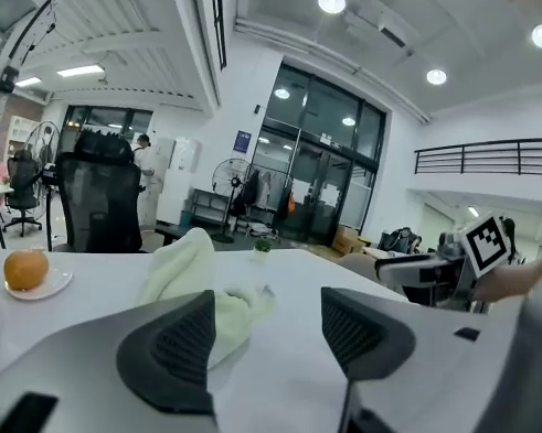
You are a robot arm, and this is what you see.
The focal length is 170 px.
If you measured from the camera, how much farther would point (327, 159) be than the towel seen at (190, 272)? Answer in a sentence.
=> Relative to the camera, point (327, 159) is deeper than the towel seen at (190, 272) by 12.3 feet.
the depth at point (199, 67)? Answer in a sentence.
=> Point (199, 67) sits 5.2 feet from the camera.
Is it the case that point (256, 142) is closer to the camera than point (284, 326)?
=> no
